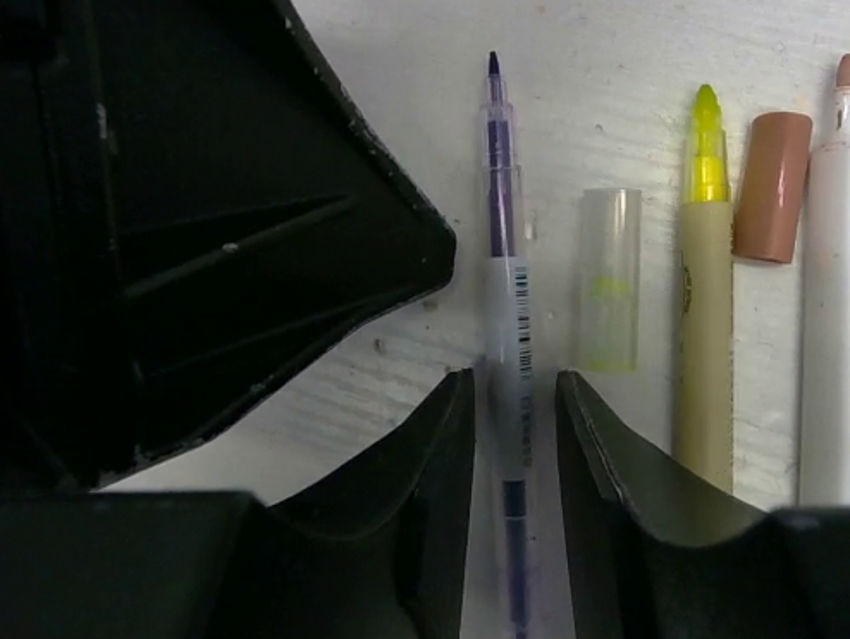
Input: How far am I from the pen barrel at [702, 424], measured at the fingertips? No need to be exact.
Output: 42mm
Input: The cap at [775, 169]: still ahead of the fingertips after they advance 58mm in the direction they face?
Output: no
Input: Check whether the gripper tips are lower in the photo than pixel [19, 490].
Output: no
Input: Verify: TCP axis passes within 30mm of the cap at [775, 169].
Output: no
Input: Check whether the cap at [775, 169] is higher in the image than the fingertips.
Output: yes
